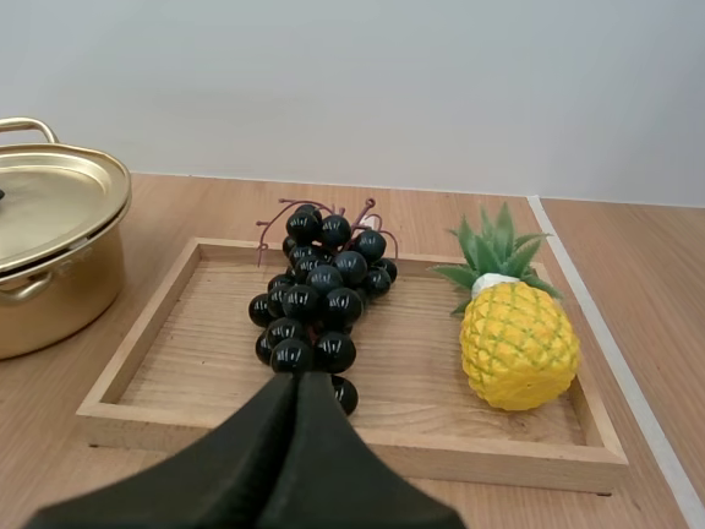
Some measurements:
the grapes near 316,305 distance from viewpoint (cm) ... 25.1
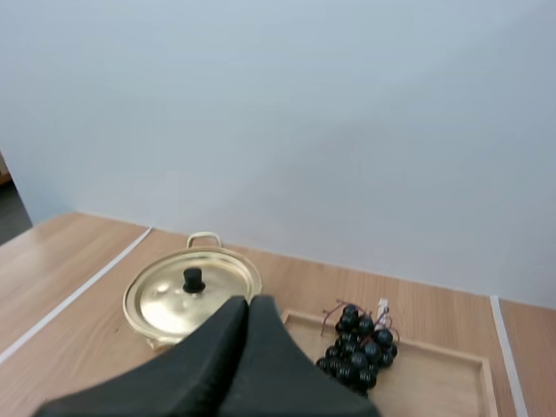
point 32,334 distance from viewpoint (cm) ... 50.7
